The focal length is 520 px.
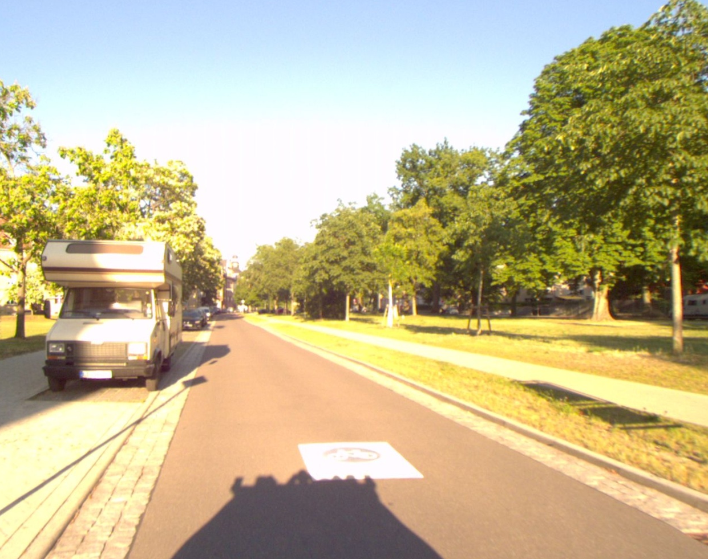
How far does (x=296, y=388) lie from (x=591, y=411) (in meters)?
5.68

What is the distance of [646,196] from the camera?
11329 mm

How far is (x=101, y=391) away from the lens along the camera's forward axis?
30.9 feet

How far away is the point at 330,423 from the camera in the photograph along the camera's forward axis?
320 inches

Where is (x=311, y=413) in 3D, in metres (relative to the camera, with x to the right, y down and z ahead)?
(-0.81, 2.31, 8.72)

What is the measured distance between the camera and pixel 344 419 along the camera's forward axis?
8.50 meters

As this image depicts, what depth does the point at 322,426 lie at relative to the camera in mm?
7880

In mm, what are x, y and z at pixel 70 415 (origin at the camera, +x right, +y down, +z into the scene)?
(-4403, 2077, 7299)

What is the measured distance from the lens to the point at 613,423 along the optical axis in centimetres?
824

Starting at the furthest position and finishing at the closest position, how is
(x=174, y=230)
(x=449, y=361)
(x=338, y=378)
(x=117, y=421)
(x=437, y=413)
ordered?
(x=174, y=230), (x=449, y=361), (x=338, y=378), (x=437, y=413), (x=117, y=421)

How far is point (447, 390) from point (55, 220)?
642 inches

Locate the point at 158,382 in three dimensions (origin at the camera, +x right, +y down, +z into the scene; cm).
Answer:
(-439, 225, 1079)

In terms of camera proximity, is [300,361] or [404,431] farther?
[300,361]

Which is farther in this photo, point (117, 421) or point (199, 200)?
point (199, 200)

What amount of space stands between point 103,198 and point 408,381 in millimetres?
12796

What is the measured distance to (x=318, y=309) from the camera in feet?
170

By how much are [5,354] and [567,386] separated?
589 inches

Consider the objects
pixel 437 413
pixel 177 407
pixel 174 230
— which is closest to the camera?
pixel 177 407

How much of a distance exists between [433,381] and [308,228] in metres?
29.0

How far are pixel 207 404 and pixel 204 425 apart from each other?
141 cm

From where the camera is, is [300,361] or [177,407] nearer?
[177,407]

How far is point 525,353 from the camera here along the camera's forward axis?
17.7m

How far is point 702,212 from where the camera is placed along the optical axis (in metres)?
11.0
